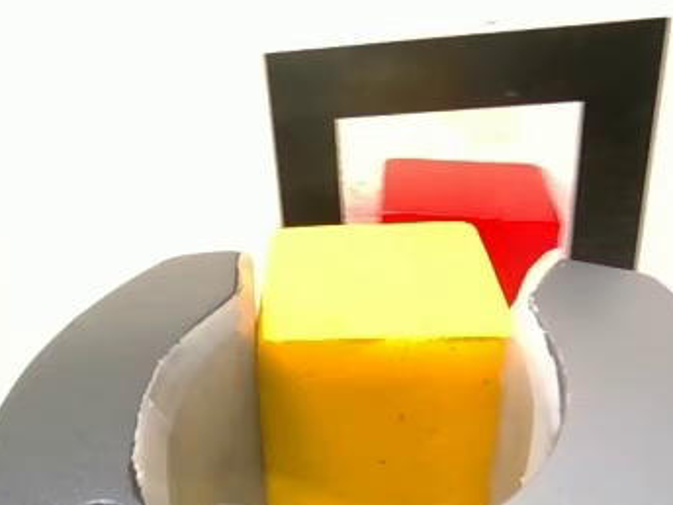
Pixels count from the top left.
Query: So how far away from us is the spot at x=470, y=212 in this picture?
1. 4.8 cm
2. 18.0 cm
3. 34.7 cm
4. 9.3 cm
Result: 2
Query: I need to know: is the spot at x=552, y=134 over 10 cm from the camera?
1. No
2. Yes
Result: 2
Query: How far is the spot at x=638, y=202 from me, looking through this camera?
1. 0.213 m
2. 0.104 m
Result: 1
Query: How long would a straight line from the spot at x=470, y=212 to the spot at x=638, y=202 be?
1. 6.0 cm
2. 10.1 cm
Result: 1
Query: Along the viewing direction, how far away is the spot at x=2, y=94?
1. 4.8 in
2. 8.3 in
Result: 2
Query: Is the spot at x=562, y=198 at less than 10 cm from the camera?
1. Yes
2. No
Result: 2
